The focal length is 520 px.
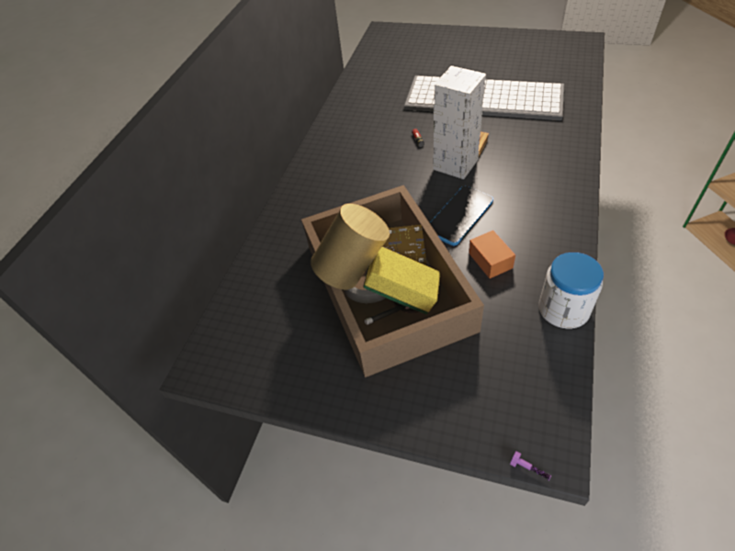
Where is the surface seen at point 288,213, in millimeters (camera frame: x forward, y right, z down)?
(1052, -159, -126)

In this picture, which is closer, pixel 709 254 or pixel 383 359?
pixel 383 359

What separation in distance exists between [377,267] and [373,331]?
0.385 feet

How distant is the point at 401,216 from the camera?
99.8cm

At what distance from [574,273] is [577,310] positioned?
60 mm

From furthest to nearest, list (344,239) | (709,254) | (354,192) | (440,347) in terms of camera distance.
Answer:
(709,254)
(354,192)
(440,347)
(344,239)

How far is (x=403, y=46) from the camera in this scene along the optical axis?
1425 millimetres

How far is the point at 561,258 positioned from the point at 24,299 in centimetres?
76.0

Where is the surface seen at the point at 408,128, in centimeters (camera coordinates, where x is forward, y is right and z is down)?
(119.3, 9.4, -33.9)

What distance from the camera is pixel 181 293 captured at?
1.033 metres

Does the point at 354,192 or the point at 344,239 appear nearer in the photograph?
the point at 344,239

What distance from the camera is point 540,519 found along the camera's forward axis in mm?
1309

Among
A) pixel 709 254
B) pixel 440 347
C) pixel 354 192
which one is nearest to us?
pixel 440 347

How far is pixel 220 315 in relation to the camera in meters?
0.907

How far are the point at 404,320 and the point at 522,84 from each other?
713 mm

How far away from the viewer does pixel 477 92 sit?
0.945 metres

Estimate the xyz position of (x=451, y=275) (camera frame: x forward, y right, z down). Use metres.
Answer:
(0.837, 0.135, 0.001)

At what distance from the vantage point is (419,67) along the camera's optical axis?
135.0 cm

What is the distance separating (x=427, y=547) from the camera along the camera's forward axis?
4.238ft

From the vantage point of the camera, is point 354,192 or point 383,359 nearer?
point 383,359

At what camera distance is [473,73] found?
951 mm

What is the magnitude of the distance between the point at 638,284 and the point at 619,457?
614 millimetres

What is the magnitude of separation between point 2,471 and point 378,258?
1.425 meters
